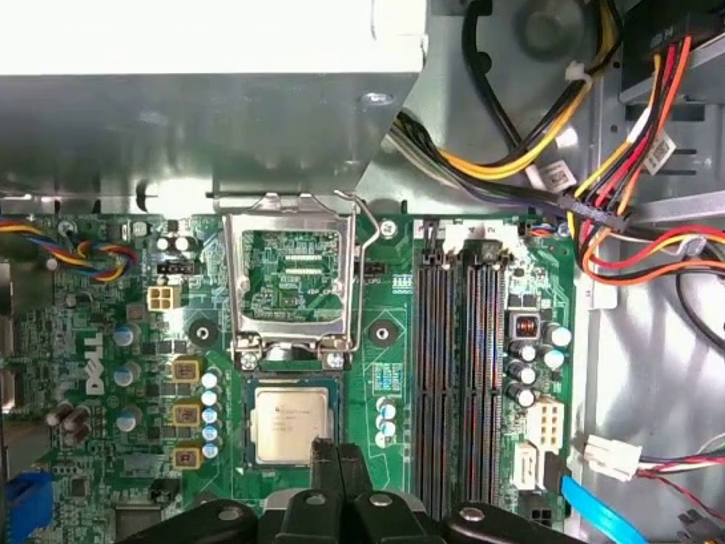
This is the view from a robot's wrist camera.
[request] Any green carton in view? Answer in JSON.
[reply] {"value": false}
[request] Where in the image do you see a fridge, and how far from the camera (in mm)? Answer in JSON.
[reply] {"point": null, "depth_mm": null}
